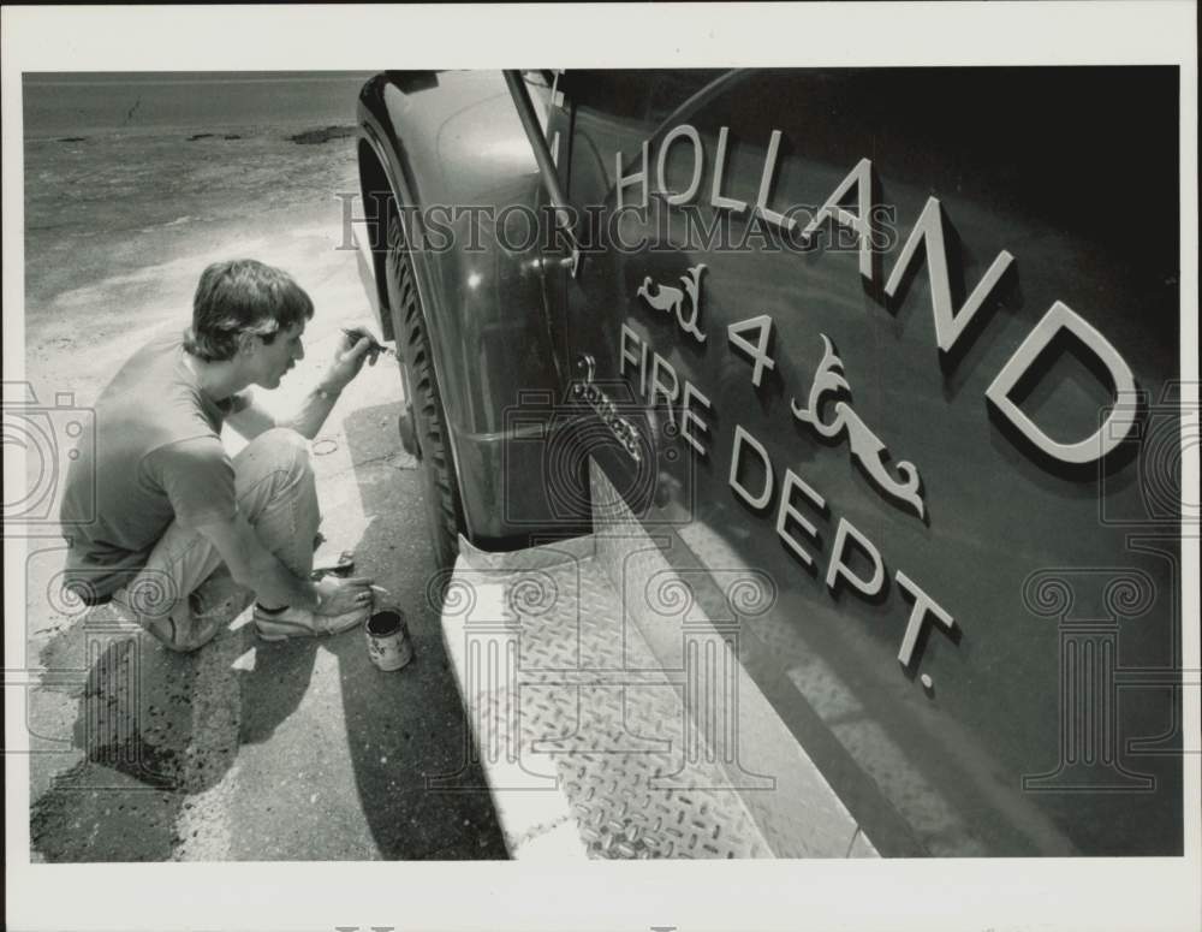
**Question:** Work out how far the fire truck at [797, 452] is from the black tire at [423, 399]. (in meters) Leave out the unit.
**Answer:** 1.13

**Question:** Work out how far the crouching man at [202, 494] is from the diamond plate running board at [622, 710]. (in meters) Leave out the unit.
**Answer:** 1.04

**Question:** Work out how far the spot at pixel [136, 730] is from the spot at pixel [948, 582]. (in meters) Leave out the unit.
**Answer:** 1.82

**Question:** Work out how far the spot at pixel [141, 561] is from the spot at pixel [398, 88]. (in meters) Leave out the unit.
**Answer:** 1.23

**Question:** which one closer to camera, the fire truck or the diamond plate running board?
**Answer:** fire truck

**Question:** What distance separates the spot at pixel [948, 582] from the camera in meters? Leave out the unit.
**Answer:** 1.16

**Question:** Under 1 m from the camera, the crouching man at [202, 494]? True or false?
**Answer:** False.

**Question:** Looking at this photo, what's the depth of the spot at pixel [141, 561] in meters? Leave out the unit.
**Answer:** 2.23

